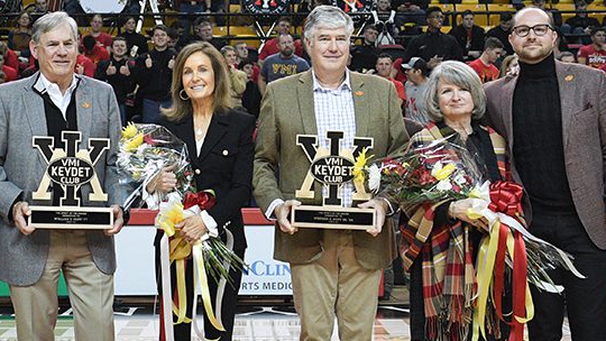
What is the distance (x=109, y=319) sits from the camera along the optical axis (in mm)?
4592

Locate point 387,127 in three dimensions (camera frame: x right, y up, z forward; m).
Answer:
(0.35, 0.18, 4.74)

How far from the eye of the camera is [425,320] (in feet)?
14.9

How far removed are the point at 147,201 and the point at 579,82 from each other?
183cm

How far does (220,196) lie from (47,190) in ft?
2.36

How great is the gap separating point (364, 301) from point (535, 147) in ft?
3.10

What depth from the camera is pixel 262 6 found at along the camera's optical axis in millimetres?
14558

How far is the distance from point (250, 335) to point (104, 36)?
244 inches

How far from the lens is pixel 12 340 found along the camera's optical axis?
8.04m

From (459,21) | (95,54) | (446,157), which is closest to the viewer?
(446,157)

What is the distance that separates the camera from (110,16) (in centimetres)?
1382

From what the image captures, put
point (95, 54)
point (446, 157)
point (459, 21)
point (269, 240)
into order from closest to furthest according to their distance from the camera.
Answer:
point (446, 157) → point (269, 240) → point (95, 54) → point (459, 21)

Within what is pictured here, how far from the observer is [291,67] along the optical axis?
12.1 m

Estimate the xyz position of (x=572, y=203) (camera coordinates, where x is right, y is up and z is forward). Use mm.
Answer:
(1092, -136, 4638)

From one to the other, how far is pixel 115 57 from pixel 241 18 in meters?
3.40

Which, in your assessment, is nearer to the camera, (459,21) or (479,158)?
(479,158)

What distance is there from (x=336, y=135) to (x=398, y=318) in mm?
5003

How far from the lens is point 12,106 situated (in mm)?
4485

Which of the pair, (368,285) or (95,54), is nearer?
(368,285)

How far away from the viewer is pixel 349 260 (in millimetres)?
4661

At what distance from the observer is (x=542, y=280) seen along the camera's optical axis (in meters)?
4.59

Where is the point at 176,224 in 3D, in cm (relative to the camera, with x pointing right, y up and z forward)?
(-50, -22, 446)

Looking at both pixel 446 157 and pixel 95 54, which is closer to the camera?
pixel 446 157
